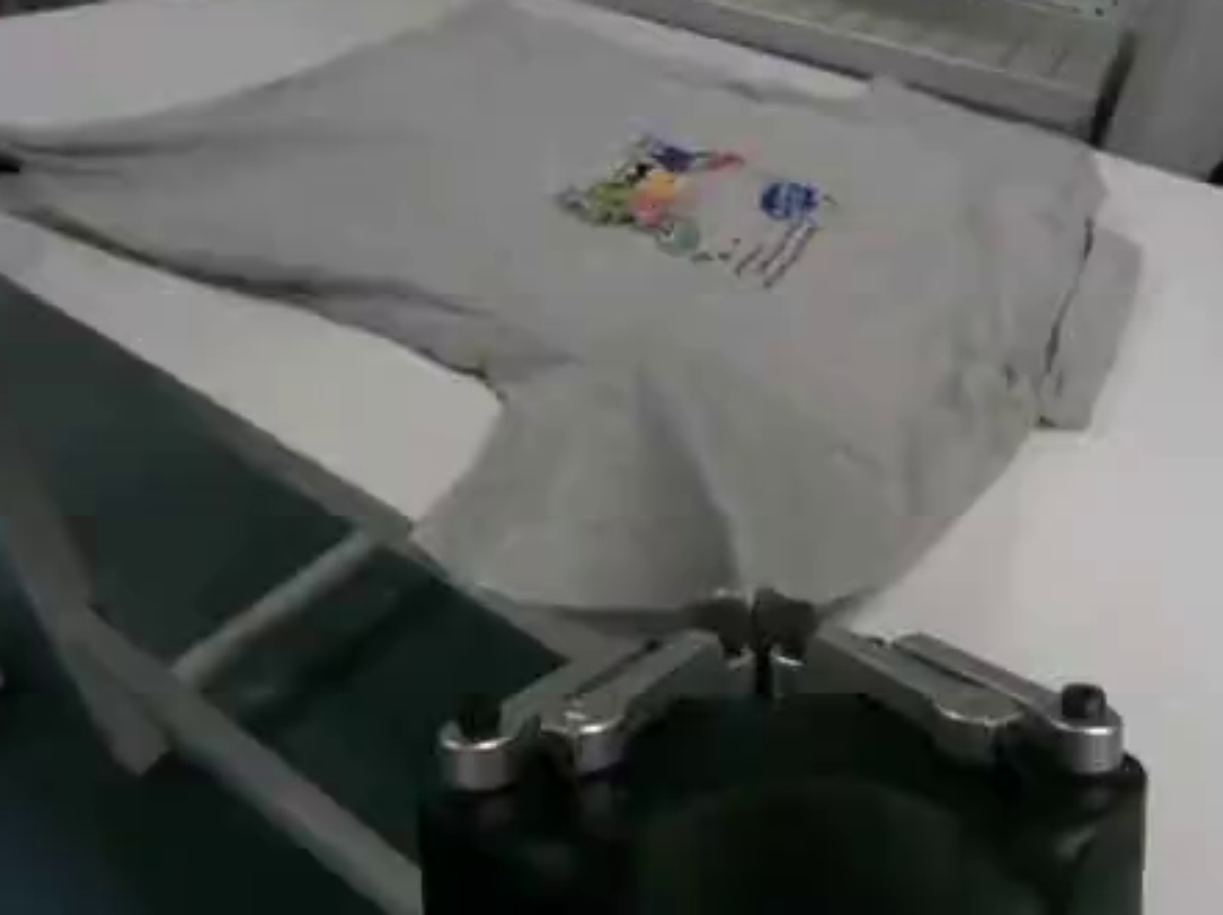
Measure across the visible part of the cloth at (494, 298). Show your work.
Physical size: about 55.4 cm
Opposite edges: (13, 198), (1080, 421)
Apparent size = sqrt((1080 - 13)^2 + (421 - 198)^2) = 1090 px
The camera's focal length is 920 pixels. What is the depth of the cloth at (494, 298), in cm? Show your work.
Depth = focal length * physical size / apparent size = 920 * 55.4 / 1090 = 46.8 cm
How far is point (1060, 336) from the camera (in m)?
0.474
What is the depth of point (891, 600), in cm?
32.7
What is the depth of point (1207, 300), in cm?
53.1
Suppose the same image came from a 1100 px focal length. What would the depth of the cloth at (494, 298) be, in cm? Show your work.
Depth = focal length * physical size / apparent size = 1100 * 55.4 / 1090 = 55.9 cm
